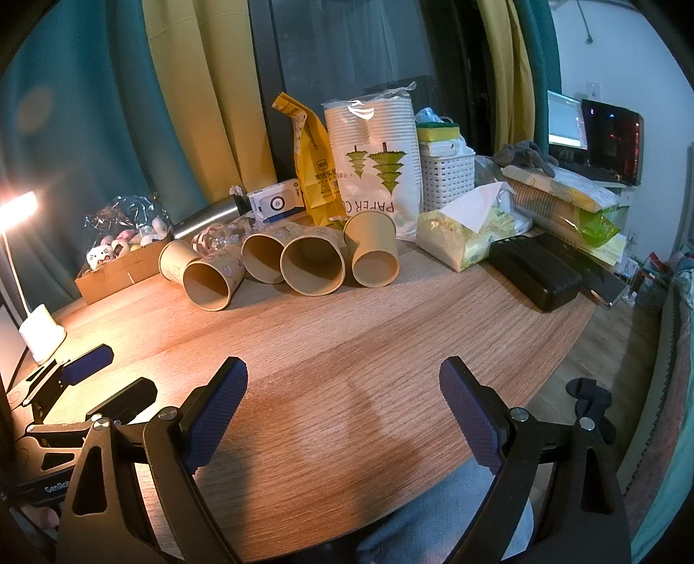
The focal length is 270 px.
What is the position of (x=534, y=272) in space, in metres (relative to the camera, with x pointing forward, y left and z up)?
(0.228, -0.200, 0.012)

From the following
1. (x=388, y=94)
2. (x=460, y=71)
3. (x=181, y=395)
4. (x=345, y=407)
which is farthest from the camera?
(x=460, y=71)

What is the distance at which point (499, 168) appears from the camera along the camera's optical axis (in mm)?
377

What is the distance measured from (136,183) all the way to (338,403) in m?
0.613

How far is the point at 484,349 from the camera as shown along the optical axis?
204 millimetres

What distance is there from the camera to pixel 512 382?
171 millimetres

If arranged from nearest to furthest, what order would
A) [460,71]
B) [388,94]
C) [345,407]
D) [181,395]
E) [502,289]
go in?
[345,407] → [181,395] → [502,289] → [388,94] → [460,71]

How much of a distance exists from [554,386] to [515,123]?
39.97 inches

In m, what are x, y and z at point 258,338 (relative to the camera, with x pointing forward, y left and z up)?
(0.265, 0.089, -0.057)

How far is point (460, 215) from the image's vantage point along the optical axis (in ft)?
0.944

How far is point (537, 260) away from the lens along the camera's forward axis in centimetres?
24.0

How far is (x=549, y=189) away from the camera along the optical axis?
0.967 feet

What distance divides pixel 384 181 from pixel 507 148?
0.211 metres

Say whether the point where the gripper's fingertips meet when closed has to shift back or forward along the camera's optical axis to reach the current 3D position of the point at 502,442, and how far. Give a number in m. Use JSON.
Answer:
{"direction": "back", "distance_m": 0.071}

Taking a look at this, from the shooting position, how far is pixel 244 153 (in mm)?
487

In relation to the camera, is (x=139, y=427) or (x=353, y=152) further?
(x=353, y=152)

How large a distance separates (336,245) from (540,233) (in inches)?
12.79

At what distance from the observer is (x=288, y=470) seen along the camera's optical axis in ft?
0.483

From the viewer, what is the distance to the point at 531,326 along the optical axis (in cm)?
21.0

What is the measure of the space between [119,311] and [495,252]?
0.593m

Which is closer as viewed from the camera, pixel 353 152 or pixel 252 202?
pixel 353 152

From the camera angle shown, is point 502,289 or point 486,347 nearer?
point 486,347

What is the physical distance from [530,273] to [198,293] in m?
0.407

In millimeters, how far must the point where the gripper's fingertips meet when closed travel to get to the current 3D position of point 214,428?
72

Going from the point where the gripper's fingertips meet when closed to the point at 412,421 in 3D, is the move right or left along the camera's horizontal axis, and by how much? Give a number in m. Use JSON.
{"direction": "right", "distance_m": 0.048}

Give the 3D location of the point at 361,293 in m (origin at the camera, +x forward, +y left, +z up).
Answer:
(0.302, -0.020, -0.011)

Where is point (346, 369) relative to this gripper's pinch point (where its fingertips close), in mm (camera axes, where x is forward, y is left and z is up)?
(88, -1, -36)
